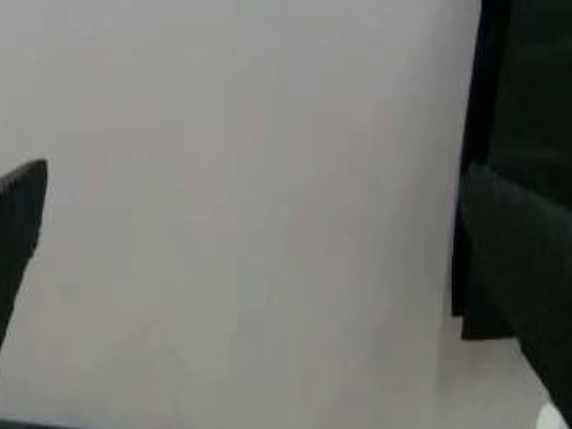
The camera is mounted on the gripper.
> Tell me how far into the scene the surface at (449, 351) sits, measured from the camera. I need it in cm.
In this image, the depth of the surface at (449, 351) is roughly 56.0 cm.
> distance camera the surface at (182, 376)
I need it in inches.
Relative to the camera, the surface at (182, 376) sits at a depth of 21.6 in.
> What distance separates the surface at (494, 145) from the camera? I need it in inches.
The surface at (494, 145) has a depth from the camera of 18.2 in.
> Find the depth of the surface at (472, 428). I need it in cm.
The surface at (472, 428) sits 58.4 cm from the camera.
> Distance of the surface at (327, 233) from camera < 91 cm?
Yes.
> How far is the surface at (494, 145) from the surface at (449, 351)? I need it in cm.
The Euclidean distance from the surface at (494, 145) to the surface at (449, 351) measures 17.5 cm.
